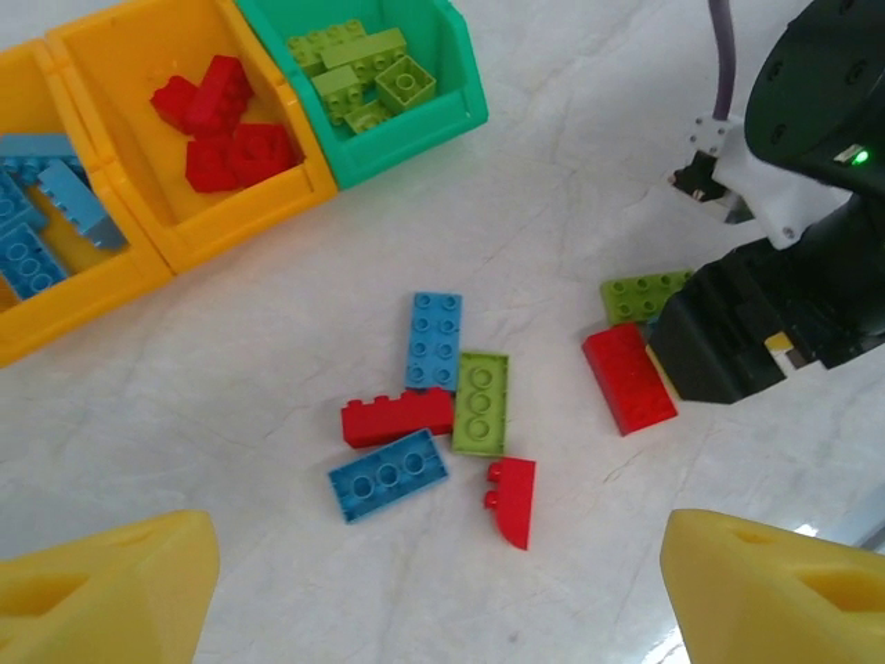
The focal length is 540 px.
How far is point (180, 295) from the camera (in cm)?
37.5
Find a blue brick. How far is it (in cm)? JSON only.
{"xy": [407, 466], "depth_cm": 31.3}
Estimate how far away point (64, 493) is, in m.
0.33
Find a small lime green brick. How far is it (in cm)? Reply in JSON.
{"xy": [407, 86], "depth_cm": 39.8}
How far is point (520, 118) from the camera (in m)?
0.42
